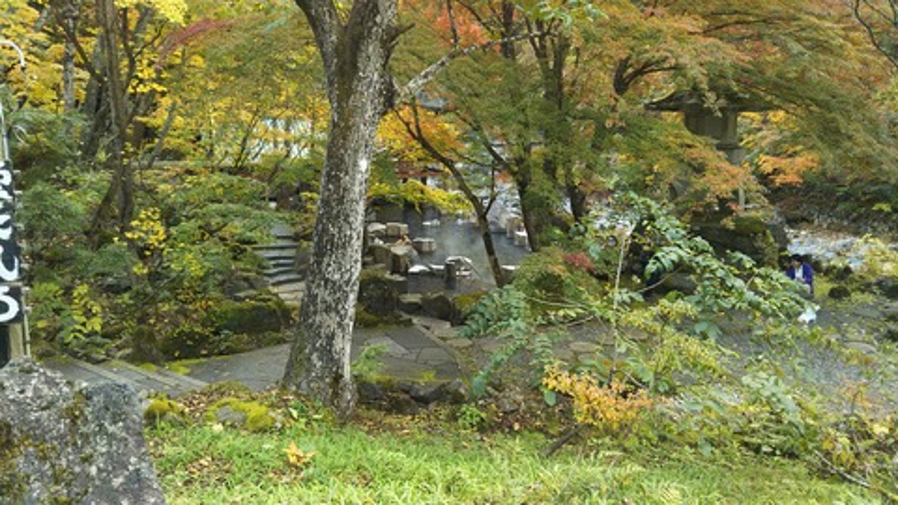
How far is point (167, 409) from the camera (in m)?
5.38
